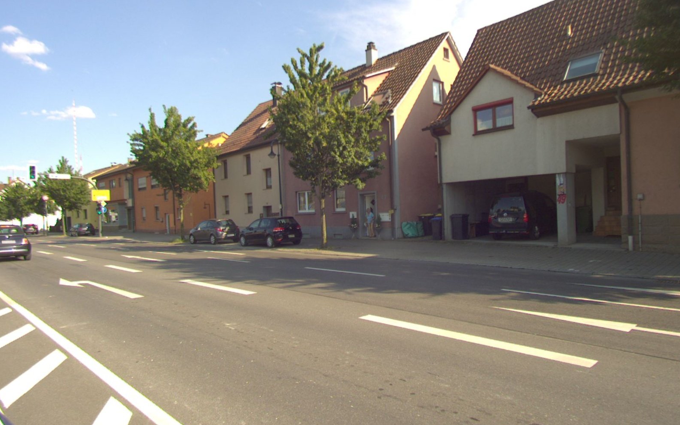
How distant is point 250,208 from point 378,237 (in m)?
13.1

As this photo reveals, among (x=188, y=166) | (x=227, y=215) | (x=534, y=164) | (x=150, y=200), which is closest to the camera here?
(x=534, y=164)

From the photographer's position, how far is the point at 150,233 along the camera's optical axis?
43709 mm

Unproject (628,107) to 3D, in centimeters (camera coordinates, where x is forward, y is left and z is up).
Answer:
(1301, -878, 312)

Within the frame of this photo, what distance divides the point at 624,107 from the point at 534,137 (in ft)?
9.23

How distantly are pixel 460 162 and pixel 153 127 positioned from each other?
800 inches

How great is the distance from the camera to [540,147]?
15021 millimetres

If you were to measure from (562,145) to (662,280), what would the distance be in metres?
6.64

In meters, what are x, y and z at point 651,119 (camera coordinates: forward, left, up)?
(12.59, -9.19, 2.65)

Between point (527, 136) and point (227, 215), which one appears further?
point (227, 215)

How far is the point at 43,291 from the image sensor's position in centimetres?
976

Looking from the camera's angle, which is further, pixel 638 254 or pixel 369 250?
pixel 369 250

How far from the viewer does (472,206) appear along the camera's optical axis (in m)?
19.6

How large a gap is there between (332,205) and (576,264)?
46.2 ft

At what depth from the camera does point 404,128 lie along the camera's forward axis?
20.8 meters

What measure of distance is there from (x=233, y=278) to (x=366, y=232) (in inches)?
474

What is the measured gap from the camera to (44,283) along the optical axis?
1079 cm

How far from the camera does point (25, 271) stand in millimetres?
14443

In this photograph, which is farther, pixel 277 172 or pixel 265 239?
pixel 277 172

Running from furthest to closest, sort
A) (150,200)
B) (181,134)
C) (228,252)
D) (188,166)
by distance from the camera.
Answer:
(150,200), (181,134), (188,166), (228,252)

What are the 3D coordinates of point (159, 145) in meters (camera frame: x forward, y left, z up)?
(27.15, 11.38, 4.07)

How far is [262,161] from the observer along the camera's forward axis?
1119 inches

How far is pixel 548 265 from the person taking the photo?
1158cm
